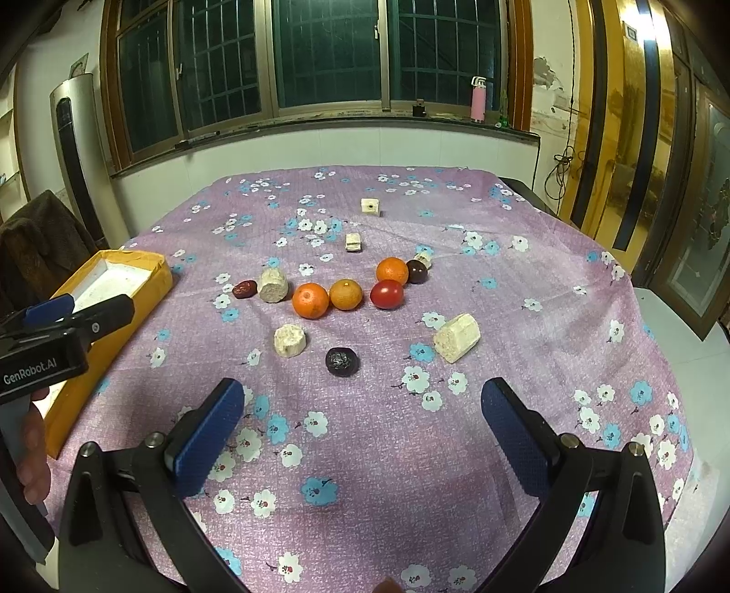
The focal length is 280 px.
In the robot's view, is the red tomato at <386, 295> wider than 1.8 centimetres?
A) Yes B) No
A
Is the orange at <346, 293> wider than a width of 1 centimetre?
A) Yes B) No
A
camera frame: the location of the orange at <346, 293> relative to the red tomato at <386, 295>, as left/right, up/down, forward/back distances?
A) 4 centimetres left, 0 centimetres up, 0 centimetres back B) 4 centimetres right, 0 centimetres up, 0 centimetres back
A
